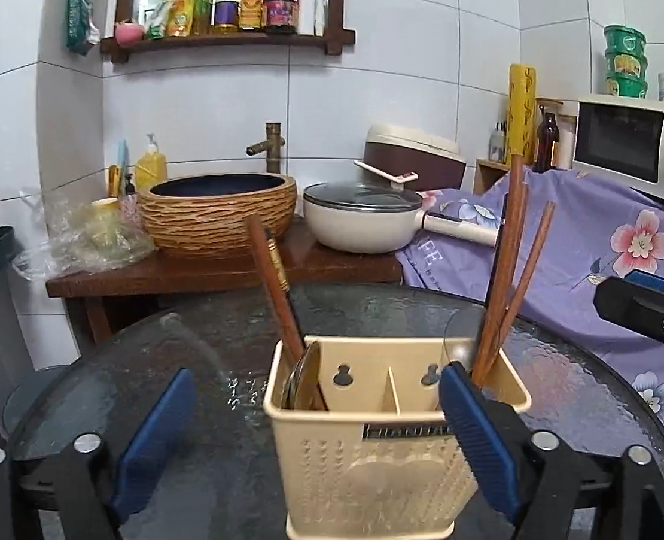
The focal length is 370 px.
Prompt: Camera-to-surface at 367,294 range?
A) 7 inches
B) 51 inches
C) 13 inches
D) 26 inches
Response: D

Prompt: What is the depth value of the surface at 578,316?
A) 68 inches
B) 41 inches
C) 25 inches
D) 112 inches
Response: C

Prompt: Which is the more faraway one, the surface at 179,139 or the surface at 565,310?
A) the surface at 565,310
B) the surface at 179,139
Response: B

Prompt: How far does the surface at 593,194 lie from the point of view of this shot?
A) 54 inches
B) 30 inches
C) 17 inches
Response: B

Prompt: Please tell me the depth of the surface at 617,357 as seen from the camera.
A) 22 inches
B) 43 inches
Response: A

Prompt: Guess how far the surface at 185,304 is from the lens.
A) 79 inches
B) 43 inches
C) 23 inches
Response: C

Prompt: What's the length of the vector from the surface at 593,194 to the surface at 578,316?
A) 7 inches
B) 32 inches
C) 15 inches
D) 69 inches
Response: C

